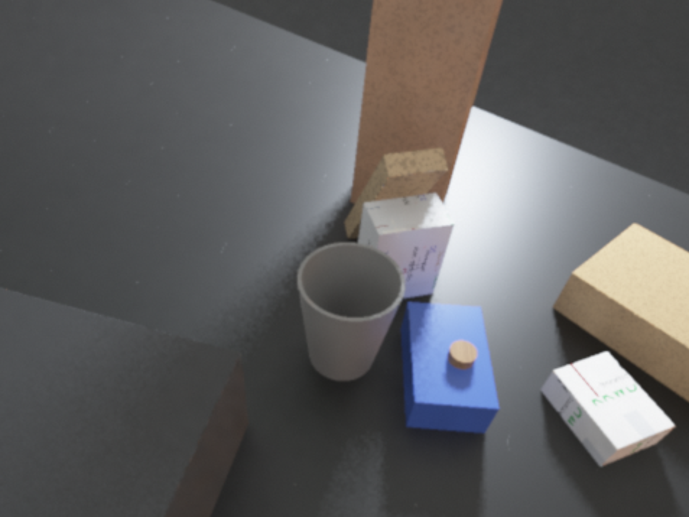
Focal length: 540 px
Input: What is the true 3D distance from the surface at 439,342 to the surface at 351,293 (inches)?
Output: 3 in.
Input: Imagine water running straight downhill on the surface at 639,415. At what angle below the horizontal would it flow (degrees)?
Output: 0°.
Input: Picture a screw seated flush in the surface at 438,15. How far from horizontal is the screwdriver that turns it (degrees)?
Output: 0°.
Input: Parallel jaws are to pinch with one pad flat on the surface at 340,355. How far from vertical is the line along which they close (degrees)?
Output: 83°.
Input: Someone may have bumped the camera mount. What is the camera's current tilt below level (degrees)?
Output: 44°.
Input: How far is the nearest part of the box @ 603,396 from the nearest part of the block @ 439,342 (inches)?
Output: 2 in.
